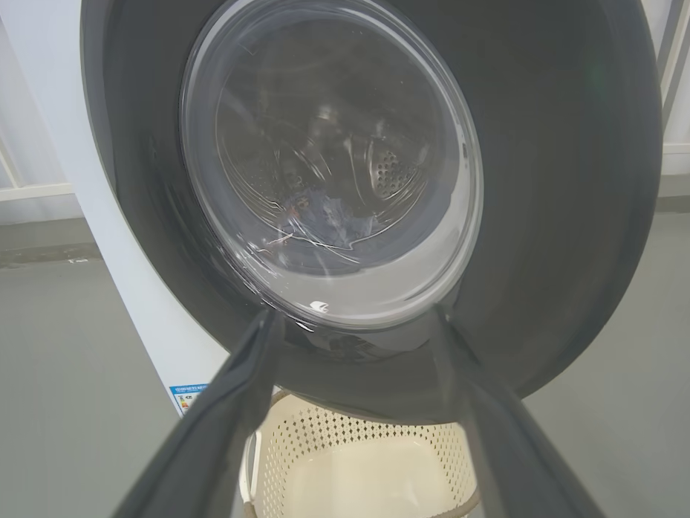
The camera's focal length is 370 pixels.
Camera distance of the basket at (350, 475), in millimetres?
544 millimetres.
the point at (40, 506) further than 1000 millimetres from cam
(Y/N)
N.
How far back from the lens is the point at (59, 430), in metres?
0.651 metres.
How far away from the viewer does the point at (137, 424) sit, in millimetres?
658 millimetres.
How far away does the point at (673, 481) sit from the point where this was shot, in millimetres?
471 millimetres.
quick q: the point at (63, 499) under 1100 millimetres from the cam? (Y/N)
Y.
